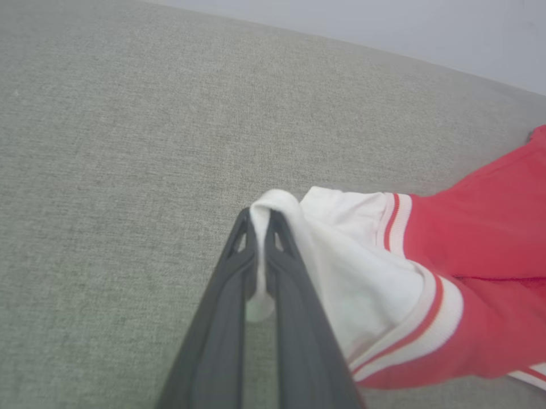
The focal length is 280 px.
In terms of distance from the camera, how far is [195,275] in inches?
5.66

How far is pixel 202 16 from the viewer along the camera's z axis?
0.329 metres

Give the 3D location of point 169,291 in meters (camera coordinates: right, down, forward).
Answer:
(-0.051, 0.043, 0.138)

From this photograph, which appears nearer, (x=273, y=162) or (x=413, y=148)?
(x=273, y=162)

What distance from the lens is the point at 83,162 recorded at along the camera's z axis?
0.536ft

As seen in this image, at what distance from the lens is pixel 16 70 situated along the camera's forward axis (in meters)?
0.201

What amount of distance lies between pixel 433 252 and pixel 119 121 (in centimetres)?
23.2

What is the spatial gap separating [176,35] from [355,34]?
0.398 m

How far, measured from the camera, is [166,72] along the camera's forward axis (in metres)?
0.232

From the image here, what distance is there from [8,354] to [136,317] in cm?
5.2

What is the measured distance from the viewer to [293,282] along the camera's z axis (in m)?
0.072

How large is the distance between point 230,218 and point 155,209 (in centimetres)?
4.3

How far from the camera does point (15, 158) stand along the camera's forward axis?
15.6 cm

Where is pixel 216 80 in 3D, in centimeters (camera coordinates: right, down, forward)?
(-4.9, -10.9, 23.9)

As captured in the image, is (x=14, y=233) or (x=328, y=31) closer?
(x=14, y=233)

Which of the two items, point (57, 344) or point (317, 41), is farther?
point (317, 41)

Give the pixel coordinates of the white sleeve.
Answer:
[358, 284]

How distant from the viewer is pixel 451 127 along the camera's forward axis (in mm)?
272
